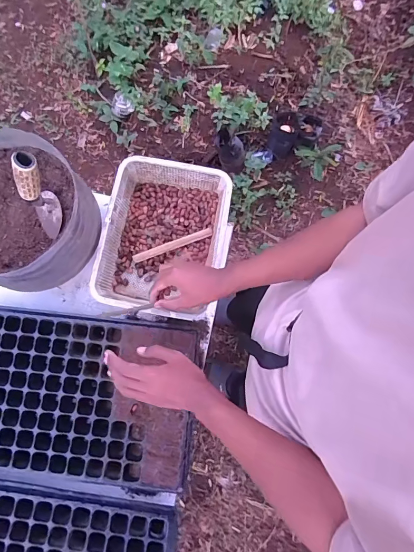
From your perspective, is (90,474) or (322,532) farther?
(90,474)

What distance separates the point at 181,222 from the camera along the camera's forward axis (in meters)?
0.698

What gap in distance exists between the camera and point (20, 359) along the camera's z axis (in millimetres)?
611

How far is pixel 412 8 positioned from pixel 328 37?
1.599ft

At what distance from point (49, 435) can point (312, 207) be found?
1.248m

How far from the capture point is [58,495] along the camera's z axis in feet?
1.907

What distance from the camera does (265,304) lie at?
1.916ft

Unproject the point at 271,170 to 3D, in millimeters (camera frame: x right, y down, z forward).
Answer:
(266, -441, 1429)

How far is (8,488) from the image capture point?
571 mm

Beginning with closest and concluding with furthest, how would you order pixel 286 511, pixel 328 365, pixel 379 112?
1. pixel 328 365
2. pixel 286 511
3. pixel 379 112

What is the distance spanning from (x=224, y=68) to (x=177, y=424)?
144.1 centimetres

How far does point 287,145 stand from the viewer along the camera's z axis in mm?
1379

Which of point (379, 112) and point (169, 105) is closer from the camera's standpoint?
point (169, 105)

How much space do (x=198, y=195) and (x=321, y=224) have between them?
336 mm

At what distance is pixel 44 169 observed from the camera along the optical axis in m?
0.560

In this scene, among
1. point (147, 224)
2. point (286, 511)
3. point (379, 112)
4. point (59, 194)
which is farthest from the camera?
point (379, 112)

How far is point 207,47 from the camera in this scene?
1454mm

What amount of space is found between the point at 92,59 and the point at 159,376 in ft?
5.199

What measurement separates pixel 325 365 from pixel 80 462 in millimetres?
491

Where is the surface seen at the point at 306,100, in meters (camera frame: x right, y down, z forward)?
(0.431, -0.773, 1.502)

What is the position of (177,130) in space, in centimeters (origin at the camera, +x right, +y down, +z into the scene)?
(-12.6, -61.2, 140.3)

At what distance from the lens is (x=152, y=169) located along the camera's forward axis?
670 millimetres

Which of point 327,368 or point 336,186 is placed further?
point 336,186
